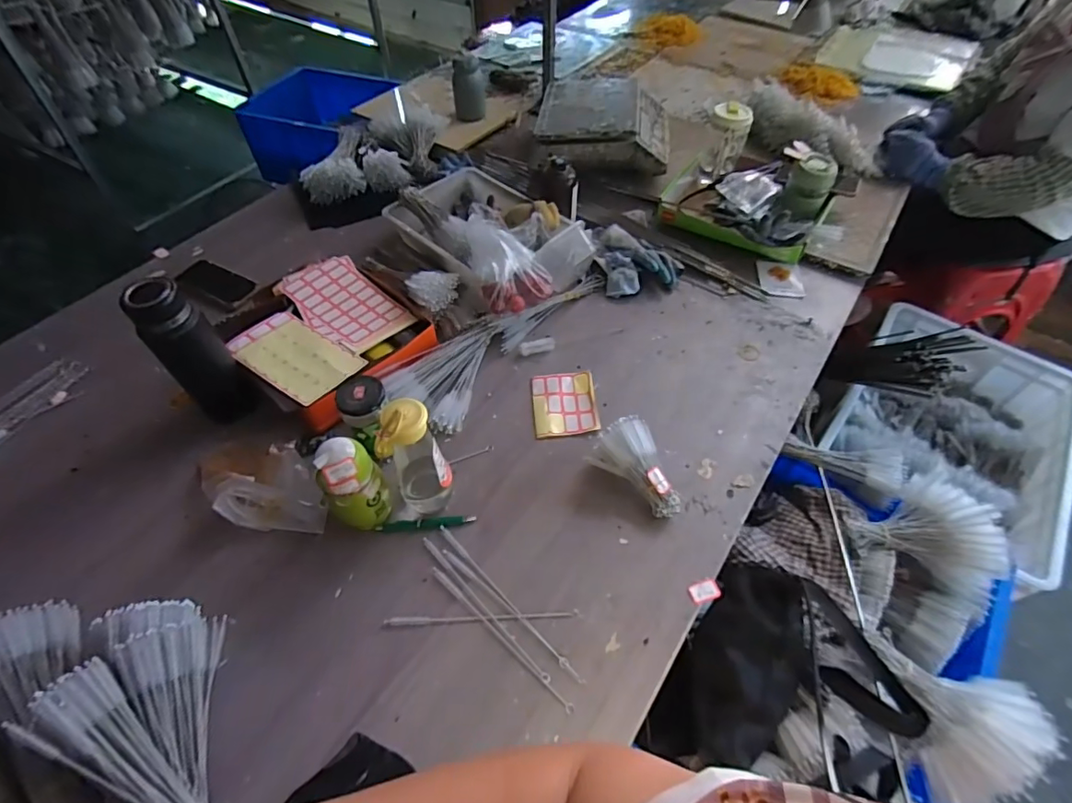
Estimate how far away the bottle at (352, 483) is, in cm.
67.3
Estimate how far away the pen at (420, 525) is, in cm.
72.0
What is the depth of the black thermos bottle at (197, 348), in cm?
74.6
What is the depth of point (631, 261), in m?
0.99
